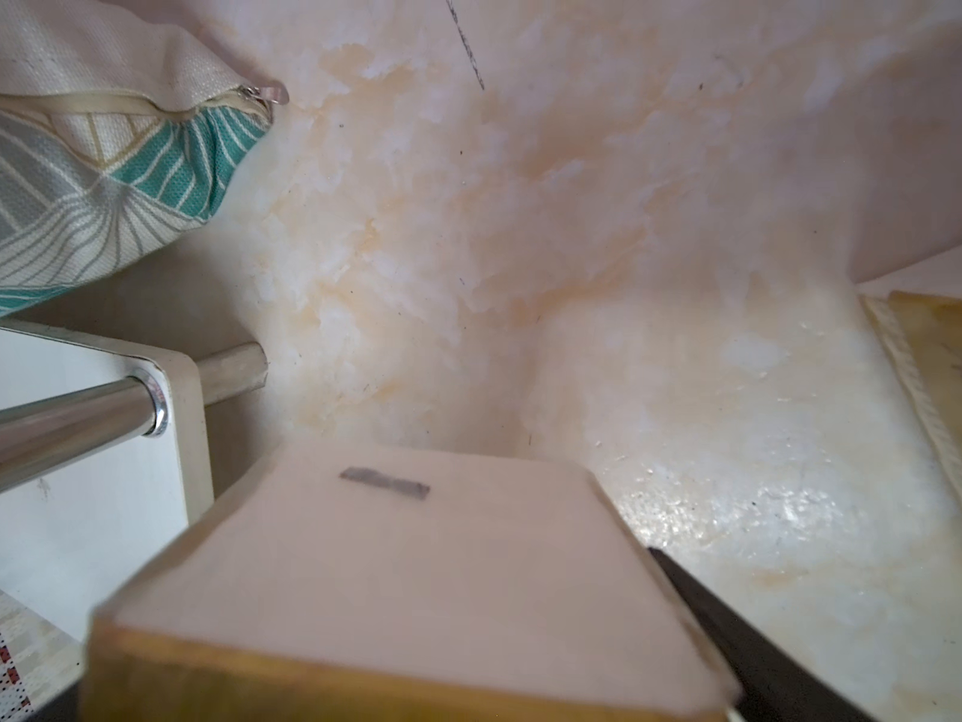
Q: For alignment with the pillow at (56, 129), how much vertical motion in the tool frame does the gripper need? Report lengths in meters.
A: up by 0.09m
Q: how much left or right till im lined up with the pillow at (56, 129)
Report lengths in meters.
A: left by 0.15m
Q: 0.06m forward along the gripper axis — would that still leave it short of the pillow at (56, 129)? True or false?
A: true
